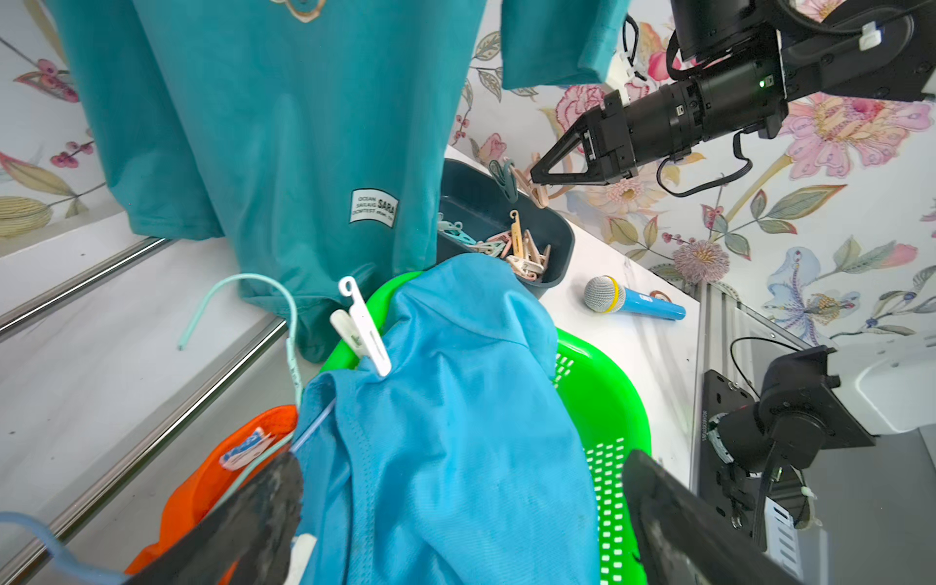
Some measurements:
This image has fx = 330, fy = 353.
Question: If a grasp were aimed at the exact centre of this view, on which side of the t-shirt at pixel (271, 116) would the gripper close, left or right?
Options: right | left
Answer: right

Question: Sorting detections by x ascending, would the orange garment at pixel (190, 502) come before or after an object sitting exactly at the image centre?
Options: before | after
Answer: before

